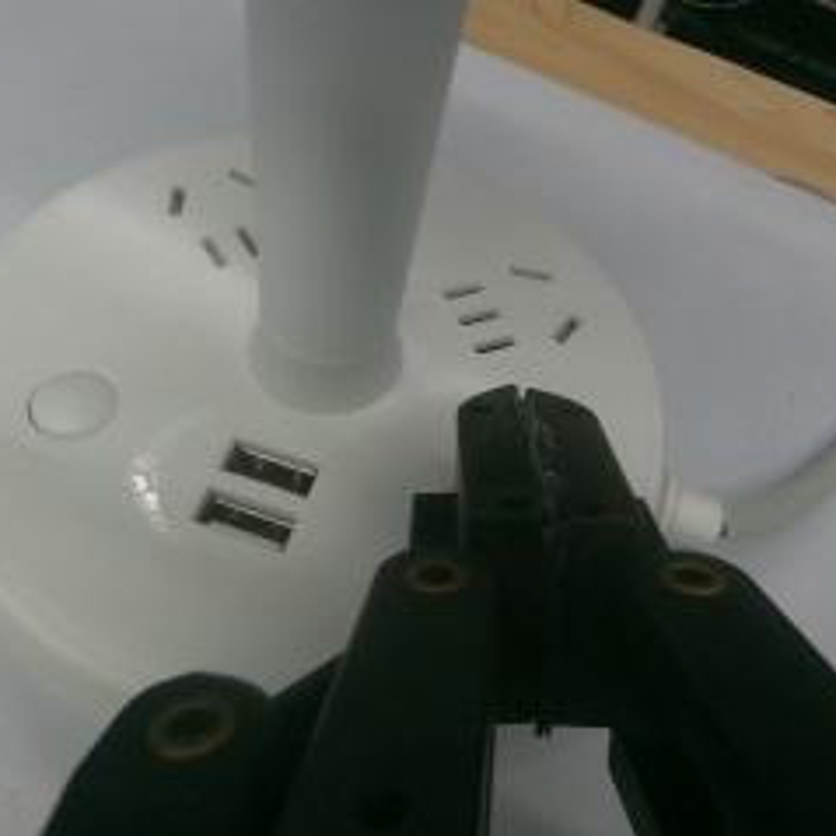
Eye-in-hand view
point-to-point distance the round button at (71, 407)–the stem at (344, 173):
0.056 metres.
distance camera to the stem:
0.085 metres.
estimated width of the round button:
0.012 metres.
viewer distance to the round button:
0.110 metres.
